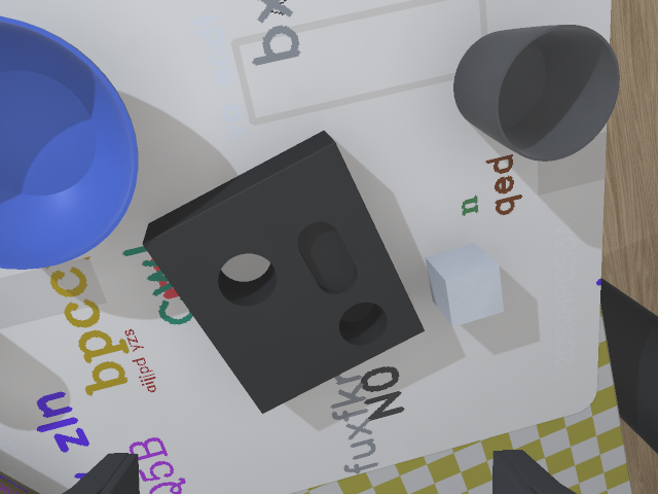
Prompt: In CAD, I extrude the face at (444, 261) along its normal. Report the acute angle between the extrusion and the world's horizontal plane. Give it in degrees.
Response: 0

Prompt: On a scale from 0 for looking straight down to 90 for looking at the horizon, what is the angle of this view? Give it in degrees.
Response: 26

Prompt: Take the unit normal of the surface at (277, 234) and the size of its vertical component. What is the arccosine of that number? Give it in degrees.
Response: 0

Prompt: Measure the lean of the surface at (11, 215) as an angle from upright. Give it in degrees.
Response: 43

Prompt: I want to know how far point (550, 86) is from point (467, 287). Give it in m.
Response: 0.109

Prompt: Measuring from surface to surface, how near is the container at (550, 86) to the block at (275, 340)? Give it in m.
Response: 0.064

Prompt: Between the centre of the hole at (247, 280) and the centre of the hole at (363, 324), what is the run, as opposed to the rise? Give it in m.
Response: 0.067

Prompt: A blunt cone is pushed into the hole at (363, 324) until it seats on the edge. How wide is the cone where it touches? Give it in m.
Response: 0.026

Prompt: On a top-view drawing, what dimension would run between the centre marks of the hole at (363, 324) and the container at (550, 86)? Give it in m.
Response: 0.140

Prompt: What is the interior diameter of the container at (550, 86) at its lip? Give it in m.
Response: 0.054

